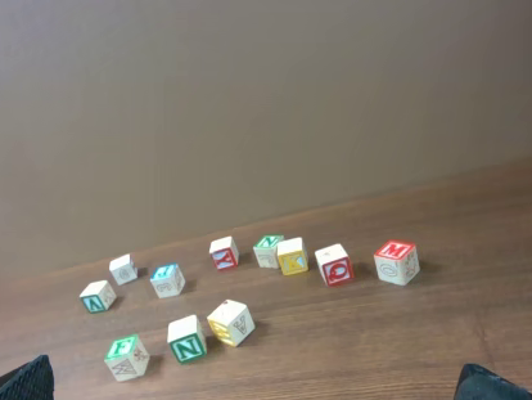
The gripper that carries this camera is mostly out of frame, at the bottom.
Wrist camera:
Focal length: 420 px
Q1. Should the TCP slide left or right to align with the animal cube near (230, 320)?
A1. left

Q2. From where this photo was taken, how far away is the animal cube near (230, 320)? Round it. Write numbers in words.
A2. forty centimetres

